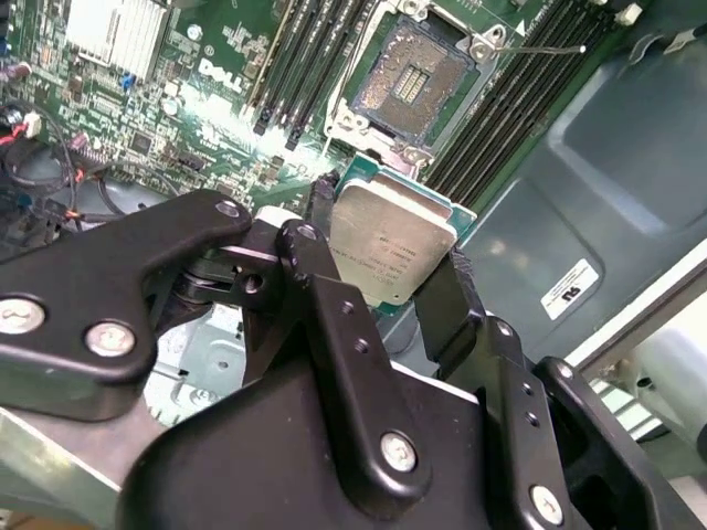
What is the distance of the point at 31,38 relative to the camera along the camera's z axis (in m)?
0.243

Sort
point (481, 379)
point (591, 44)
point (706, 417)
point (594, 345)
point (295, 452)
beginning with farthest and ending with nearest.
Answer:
point (706, 417), point (591, 44), point (594, 345), point (481, 379), point (295, 452)

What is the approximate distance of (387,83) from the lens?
0.839ft

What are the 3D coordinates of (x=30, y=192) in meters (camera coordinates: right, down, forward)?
(-0.205, -0.044, 0.276)

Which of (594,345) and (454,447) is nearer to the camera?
(454,447)

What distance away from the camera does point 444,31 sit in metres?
0.242

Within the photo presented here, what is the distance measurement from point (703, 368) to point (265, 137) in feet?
1.235

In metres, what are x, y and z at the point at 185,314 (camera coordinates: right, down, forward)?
(-0.039, 0.012, 0.102)

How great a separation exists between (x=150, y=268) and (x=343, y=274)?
0.084 m

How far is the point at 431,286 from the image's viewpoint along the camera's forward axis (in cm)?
15.4

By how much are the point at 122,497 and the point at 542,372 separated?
10.0 centimetres

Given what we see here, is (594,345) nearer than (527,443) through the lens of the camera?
No

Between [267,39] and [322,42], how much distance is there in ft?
0.101

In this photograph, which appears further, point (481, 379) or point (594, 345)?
point (594, 345)

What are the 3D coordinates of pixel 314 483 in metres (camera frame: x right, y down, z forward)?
(-0.005, 0.031, 0.061)

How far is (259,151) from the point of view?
0.282 meters

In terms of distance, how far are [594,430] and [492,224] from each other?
208 mm

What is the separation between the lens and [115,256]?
0.076 metres

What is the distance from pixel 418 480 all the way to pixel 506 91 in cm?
25.5

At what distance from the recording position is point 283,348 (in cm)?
9.5

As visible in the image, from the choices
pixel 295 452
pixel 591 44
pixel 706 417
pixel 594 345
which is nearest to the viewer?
pixel 295 452

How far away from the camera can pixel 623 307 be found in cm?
16.7

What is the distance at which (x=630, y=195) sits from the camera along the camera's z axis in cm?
20.0
